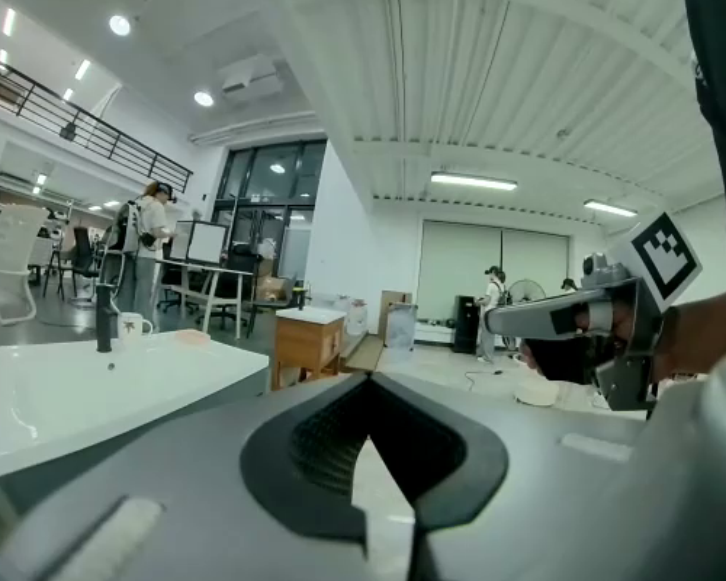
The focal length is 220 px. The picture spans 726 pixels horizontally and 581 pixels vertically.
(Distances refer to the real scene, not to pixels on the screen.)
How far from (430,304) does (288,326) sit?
3.300m

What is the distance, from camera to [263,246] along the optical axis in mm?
5032

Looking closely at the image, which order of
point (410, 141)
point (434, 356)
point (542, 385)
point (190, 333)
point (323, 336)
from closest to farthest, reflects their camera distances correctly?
point (190, 333), point (323, 336), point (542, 385), point (410, 141), point (434, 356)

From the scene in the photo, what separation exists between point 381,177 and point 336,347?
286.7 centimetres

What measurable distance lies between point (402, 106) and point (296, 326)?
2.250 meters

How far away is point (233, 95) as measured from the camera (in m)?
3.766

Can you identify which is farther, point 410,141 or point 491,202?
point 491,202

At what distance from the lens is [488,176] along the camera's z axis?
2715 mm

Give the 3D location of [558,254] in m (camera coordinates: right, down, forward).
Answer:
(4.257, -0.686, 3.799)

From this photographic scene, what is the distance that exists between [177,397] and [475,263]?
15.348 feet

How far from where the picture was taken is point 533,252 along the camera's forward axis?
153.64 inches

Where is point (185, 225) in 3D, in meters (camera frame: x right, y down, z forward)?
(-1.964, -0.672, 1.963)

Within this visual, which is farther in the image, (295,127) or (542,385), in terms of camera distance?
(295,127)

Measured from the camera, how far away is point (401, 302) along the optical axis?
4.195 meters

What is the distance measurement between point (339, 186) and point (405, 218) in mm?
1643

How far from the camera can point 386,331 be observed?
12.456ft

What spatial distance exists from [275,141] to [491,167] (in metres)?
5.484

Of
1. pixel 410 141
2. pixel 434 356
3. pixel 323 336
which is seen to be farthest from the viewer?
pixel 434 356

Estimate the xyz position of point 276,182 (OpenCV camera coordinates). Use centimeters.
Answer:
(-231.9, -285.3, 519.7)

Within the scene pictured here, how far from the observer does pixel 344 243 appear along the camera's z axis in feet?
14.704

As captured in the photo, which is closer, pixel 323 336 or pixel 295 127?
pixel 323 336

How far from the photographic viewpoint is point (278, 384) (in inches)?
62.81

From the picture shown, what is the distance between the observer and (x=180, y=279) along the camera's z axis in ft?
8.212
